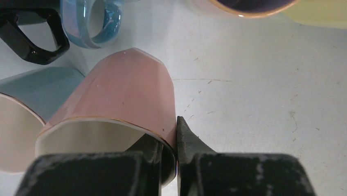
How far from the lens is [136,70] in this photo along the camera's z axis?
0.425 feet

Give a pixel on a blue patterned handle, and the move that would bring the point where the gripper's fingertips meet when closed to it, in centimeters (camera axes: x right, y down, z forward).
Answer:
(96, 24), offset (-7.9, -9.4, 3.0)

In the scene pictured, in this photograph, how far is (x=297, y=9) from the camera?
0.521ft

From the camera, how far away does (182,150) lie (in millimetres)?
78

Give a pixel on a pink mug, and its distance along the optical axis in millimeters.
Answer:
(127, 90), 106 millimeters

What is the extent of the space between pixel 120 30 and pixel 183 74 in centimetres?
9.6

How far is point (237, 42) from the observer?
0.220 metres

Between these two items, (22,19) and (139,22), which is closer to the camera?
(22,19)

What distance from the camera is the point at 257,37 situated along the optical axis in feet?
0.712

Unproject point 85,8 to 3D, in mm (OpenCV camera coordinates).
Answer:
(-58, -58, 113)

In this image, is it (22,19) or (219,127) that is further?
(219,127)

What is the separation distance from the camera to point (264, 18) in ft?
0.684

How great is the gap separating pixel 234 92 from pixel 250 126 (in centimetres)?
6.5

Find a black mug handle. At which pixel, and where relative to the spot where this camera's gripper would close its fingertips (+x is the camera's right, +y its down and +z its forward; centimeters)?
(39, 39), offset (-16.8, -9.3, 6.9)

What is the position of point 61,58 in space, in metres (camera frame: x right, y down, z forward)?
(-0.147, -0.053, 0.228)

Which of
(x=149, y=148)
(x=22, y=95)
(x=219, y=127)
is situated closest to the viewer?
(x=149, y=148)

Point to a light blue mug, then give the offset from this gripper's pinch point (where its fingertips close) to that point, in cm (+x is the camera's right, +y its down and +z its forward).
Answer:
(39,83), offset (-12.0, -3.1, 0.7)

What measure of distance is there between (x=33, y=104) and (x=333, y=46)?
332 millimetres

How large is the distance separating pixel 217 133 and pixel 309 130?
14.6cm

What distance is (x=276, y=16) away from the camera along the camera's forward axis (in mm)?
207

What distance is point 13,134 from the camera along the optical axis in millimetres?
151
